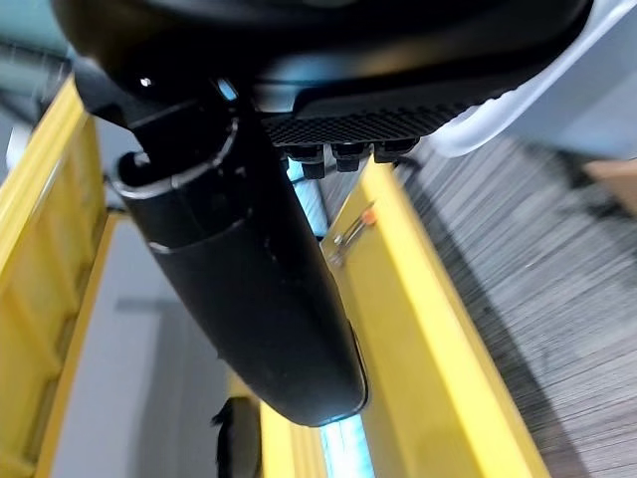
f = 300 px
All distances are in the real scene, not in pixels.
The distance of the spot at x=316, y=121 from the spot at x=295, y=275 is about 3.7 cm.
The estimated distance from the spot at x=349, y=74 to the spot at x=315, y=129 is 2.1 cm.
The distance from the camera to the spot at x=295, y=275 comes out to 7.0 cm.
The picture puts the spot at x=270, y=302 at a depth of 7.0 cm.
